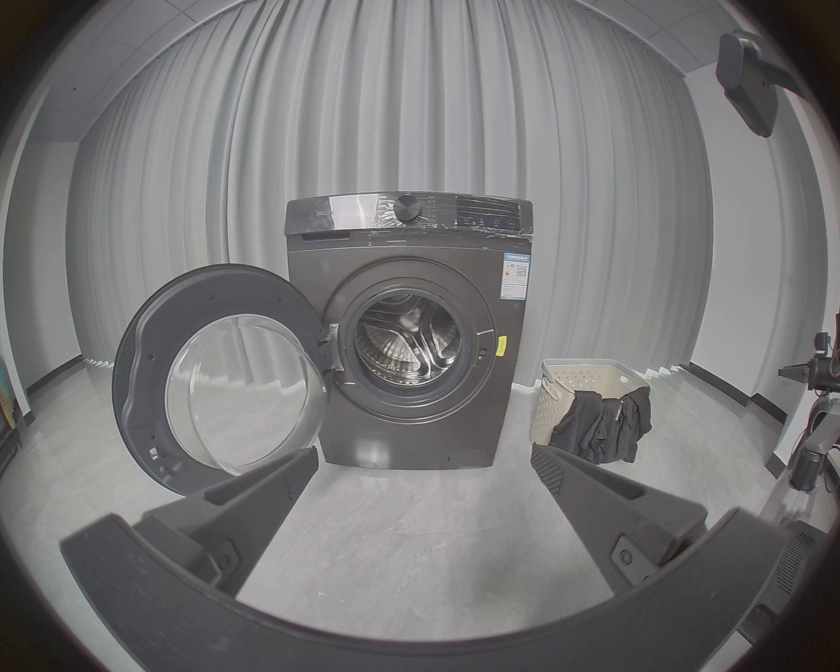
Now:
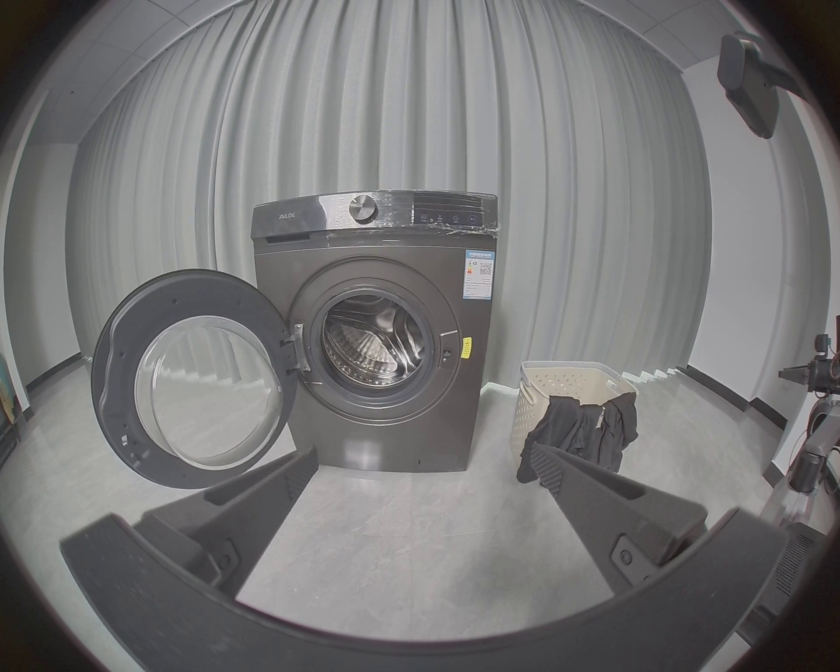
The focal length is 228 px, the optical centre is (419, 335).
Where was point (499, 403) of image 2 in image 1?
[515, 401]
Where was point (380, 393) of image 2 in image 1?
[412, 392]
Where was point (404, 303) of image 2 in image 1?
[445, 303]
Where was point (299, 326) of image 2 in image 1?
[334, 325]
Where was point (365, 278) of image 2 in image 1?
[406, 277]
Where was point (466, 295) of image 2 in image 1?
[503, 296]
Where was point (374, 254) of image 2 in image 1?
[416, 255]
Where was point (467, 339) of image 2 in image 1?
[503, 337]
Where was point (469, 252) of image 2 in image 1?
[507, 255]
